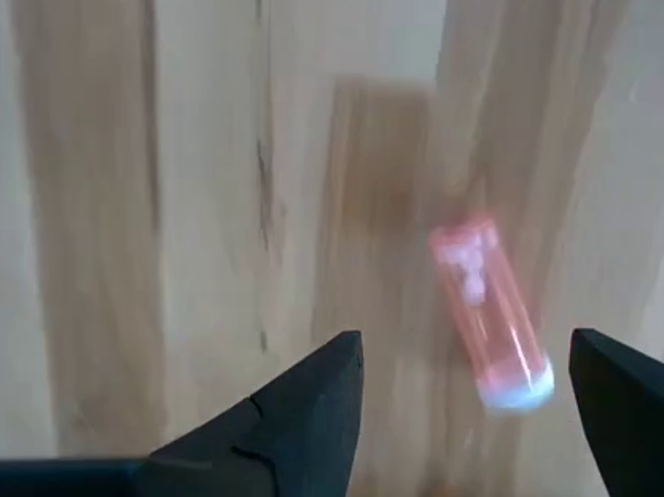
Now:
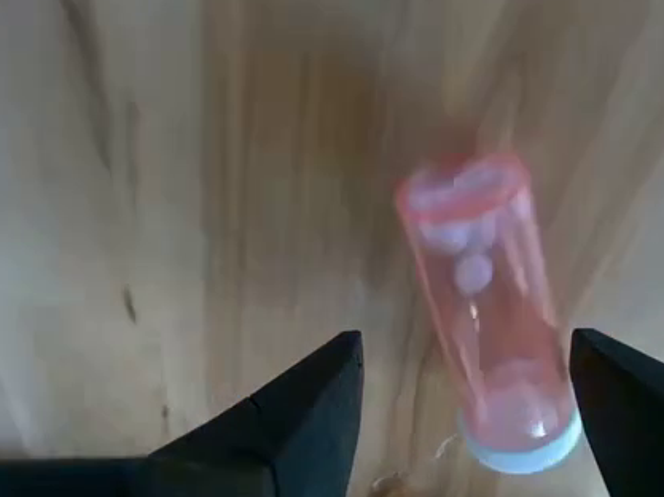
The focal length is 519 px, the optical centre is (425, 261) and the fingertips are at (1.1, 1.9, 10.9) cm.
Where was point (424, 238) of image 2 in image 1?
[443, 264]
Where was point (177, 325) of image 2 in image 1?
[291, 351]
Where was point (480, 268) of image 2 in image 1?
[477, 285]
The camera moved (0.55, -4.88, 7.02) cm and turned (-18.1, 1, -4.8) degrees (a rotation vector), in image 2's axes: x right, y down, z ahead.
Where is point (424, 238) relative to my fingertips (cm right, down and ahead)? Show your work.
In image 1: (443, 264)
Lens distortion: small
Without the rotation = (443, 264) rotated by (18.1, -1, 4.8) degrees = (441, 96)
Parallax in y = 96 - 238 = -142 px
Pixels from centre = 96 - 261 = -165 px
Depth = (focal length * move down - pixels from centre * move ahead) / parallax = (519 * (-4.88) - (-165) * 7.02) / (-142) = (-2532.72 - (-1158.3)) / (-142) = -1374.42 / (-142) = 9.7 cm
Right of the camera = (x - centre x) * depth / focal length = (424 - 425) * 9.7 / 519 = 0.0 cm
Down from the camera = (y - centre y) * depth / focal length = (238 - 261) * 9.7 / 519 = -0.4 cm
Offset = (right, down, depth) - fingertips = (0.0, -0.4, 9.7) - (1.1, 1.9, 10.9) = (-1.1, -2.3, -1.2) cm
Between the fingers? no
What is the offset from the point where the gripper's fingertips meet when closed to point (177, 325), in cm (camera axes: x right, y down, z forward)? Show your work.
In image 1: (291, 351)
Lens distortion: small
Without the rotation = (291, 351) rotated by (18.1, -1, 4.8) degrees = (281, 174)
Parallax in y = 174 - 325 = -151 px
Pixels from centre = 174 - 261 = -87 px
Depth = (focal length * move down - pixels from centre * move ahead) / parallax = (519 * (-4.88) - (-87) * 7.02) / (-151) = (-2532.72 - (-610.74)) / (-151) = -1921.98 / (-151) = 12.7 cm
Right of the camera = (x - centre x) * depth / focal length = (177 - 425) * 12.7 / 519 = -6.1 cm
Down from the camera = (y - centre y) * depth / focal length = (325 - 261) * 12.7 / 519 = 1.6 cm
Offset = (right, down, depth) - fingertips = (-6.1, 1.6, 12.7) - (1.1, 1.9, 10.9) = (-7.2, -0.3, 1.8) cm
Between the fingers? no
